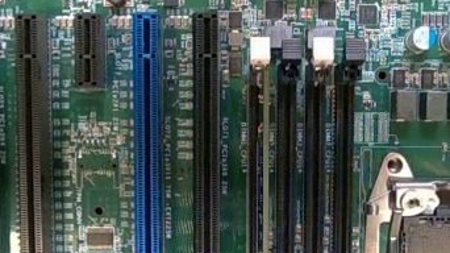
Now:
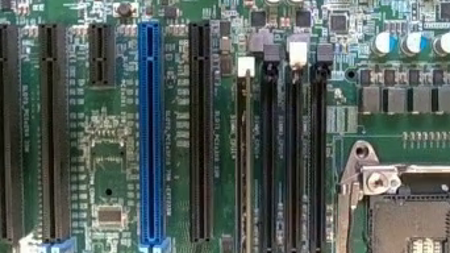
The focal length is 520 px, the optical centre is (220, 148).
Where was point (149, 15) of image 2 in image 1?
[146, 4]
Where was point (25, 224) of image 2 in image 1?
[1, 248]
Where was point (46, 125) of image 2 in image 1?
[25, 133]
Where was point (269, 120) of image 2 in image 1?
[286, 128]
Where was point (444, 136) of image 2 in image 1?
out of view
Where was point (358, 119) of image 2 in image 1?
[390, 127]
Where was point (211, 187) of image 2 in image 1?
[218, 206]
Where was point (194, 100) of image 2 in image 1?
[198, 105]
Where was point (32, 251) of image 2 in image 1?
out of view
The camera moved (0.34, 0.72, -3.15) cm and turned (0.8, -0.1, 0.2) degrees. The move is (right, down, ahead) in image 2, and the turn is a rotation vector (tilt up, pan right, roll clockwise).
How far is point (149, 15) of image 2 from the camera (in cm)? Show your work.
In image 1: (146, 4)
Lens distortion: small
Corrected for the turn = (146, 4) rotated by (-0.8, 0.1, -0.2) degrees = (147, 12)
Parallax in y = 12 − 15 = -3 px, too small to triangulate
Depth by eye ≈ 21.5 cm
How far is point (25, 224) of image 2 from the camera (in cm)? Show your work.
In image 1: (1, 248)
Lens distortion: small
Corrected for the turn = (1, 248) rotated by (-0.8, 0.1, -0.2) degrees = (2, 256)
Parallax in y = 256 − 224 = 32 px
Pixels from centre = 256 − 148 = 108 px
Depth = (focal length × move down − pixels from centre × move ahead) / parallax = (520 × 0.72 − 108 × (-3.15)) / 32 = (374.4 − (-340.2)) / 32 = 714.6 / 32 = 22.3 cm
